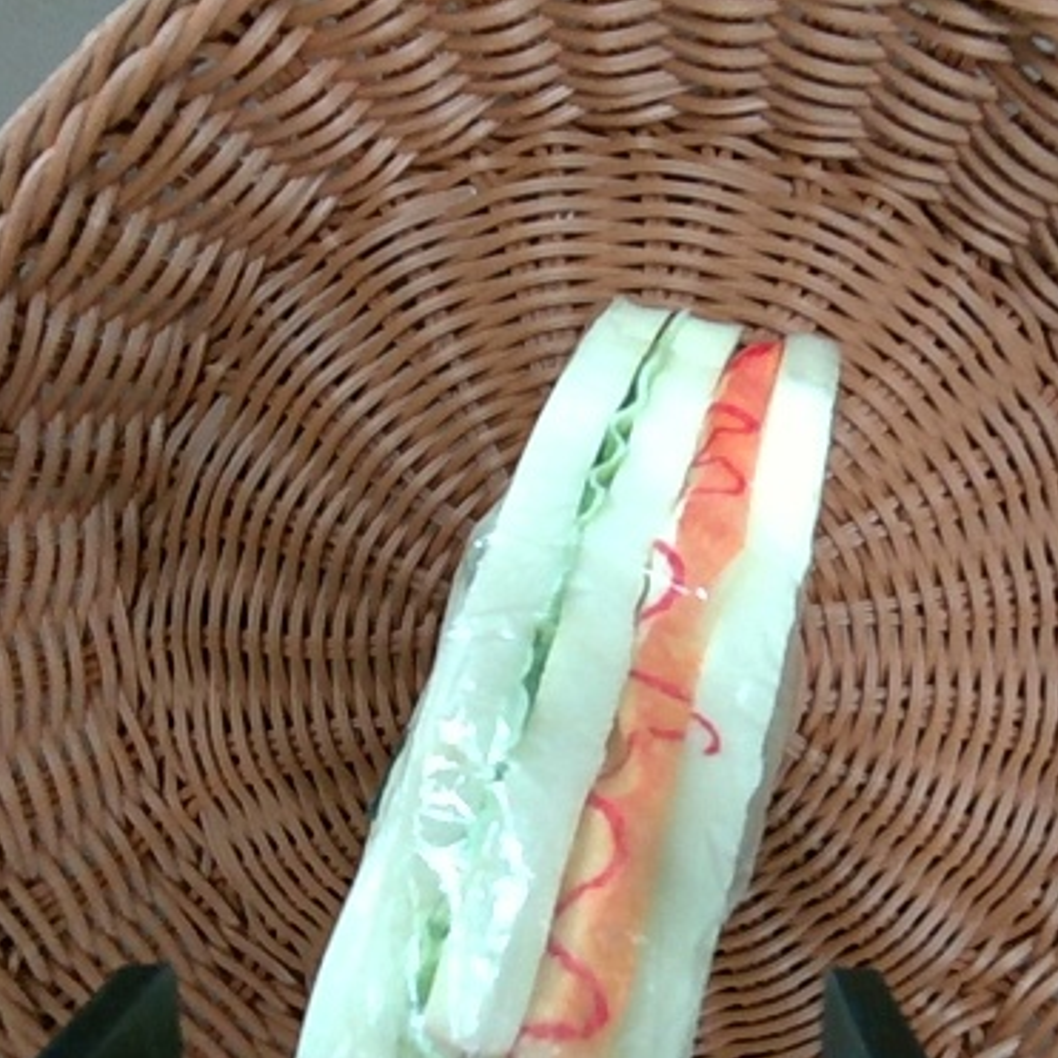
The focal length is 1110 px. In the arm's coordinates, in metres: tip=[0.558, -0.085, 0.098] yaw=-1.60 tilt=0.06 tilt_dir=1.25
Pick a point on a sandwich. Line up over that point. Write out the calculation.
Sandwich: pixel (600, 791)
Spot straight below the gripper: (510, 984)
Error right in the picture: about 0.014 m
Error up in the picture: about 0.030 m
Picture right, in the arm's axes = (cos(yaw), sin(yaw)) = (cos(-1.60), sin(-1.60)) = (-0.029, -1.000)
Picture up, in the arm's axes = (-sin(yaw), cos(yaw)) = (1.000, -0.029)
Move = error right * picture right + error up * picture up = 0.014 * (-0.029, -1.000) + 0.030 * (1.000, -0.029) = (0.030, -0.015) m
New position = tip + move = (0.558, -0.085) + (0.030, -0.015) = (0.588, -0.100) m
Distance to move = sqrt(0.030^2 + (-0.015)^2) = 0.034 m
Lined up before moving (within 0.02 m)? 0.034 >= 0.02, so no
